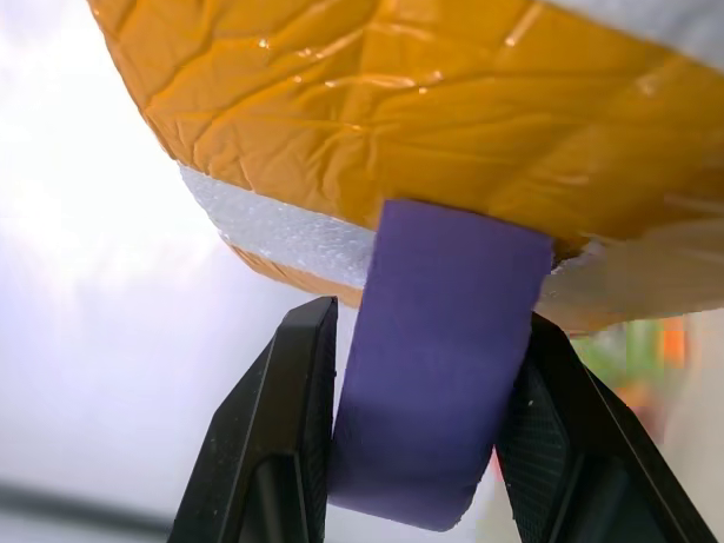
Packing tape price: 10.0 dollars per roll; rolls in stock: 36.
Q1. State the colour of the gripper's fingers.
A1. The gripper's fingers are black.

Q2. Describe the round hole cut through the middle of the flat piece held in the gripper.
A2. The flat piece in the gripper has no hole through its middle; its visible face is solid.

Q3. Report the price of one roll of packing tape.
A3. One roll of packing tape costs 10.0 dollars.

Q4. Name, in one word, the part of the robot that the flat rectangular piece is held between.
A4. Jaws

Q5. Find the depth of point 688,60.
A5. 0.047 meters from the camera.

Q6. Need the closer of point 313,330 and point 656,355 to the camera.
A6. Should be point 313,330.

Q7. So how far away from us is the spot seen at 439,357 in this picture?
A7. I'd estimate 0.072 meters.

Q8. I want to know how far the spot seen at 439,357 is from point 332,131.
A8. 0.038 meters

